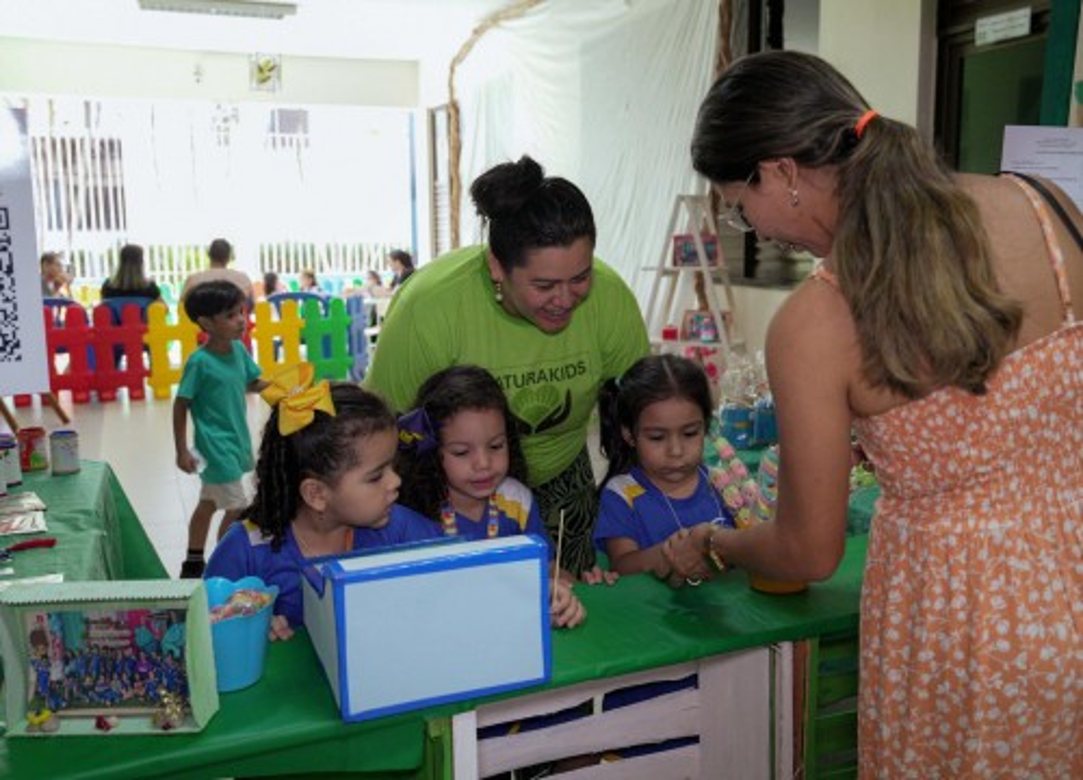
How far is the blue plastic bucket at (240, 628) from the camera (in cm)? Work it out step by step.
Edge pixels: (223, 577), (237, 691)
Actual size: about 14.5 cm
Apparent size = sqrt((237 - 223)^2 + (691 - 577)^2) = 115 px
Focal length: about 980 px
Depth = focal length * actual size / apparent size = 980 * 14.5 / 115 = 123.6 cm
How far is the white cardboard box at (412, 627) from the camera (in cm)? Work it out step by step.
Edge pixels: (307, 635), (550, 596)
Actual size: about 29.8 cm
Apparent size = sqrt((550 - 307)^2 + (635 - 596)^2) = 246 px
Depth = focal length * actual size / apparent size = 980 * 29.8 / 246 = 118.7 cm
